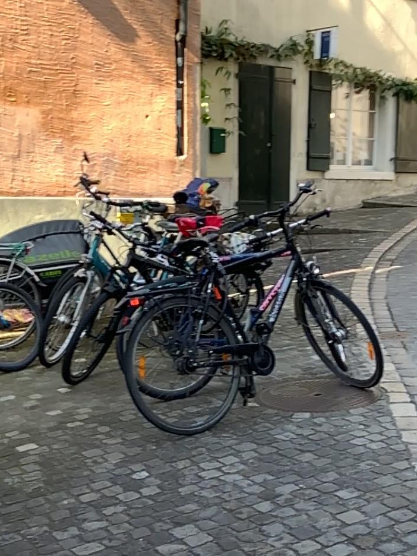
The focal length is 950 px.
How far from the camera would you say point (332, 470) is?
4.08 m

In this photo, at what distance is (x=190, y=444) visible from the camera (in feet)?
15.0

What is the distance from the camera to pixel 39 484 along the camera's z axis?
4195mm

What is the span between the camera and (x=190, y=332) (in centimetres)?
486

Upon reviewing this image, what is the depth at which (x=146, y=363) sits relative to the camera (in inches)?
188
